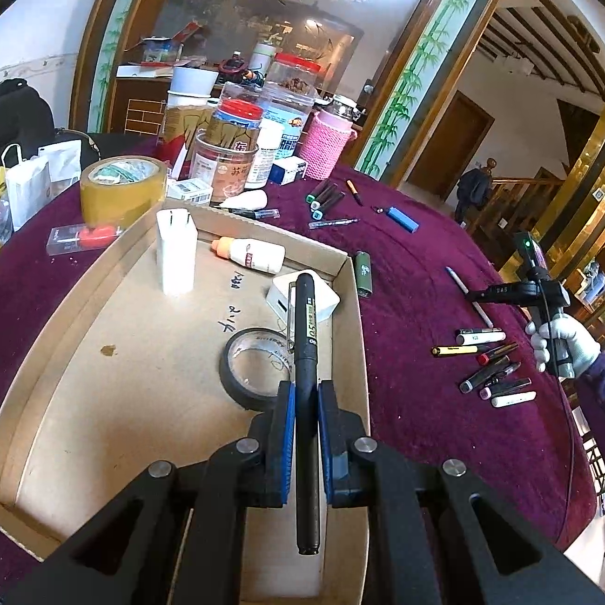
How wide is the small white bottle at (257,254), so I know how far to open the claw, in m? About 0.027 m.
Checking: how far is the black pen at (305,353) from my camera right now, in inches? About 5.2 in.
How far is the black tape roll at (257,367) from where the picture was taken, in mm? About 203 mm.
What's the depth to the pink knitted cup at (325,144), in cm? About 48.1 cm.
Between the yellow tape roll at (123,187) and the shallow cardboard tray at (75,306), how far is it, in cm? About 14.4 cm.
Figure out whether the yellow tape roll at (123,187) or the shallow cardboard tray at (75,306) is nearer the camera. The shallow cardboard tray.
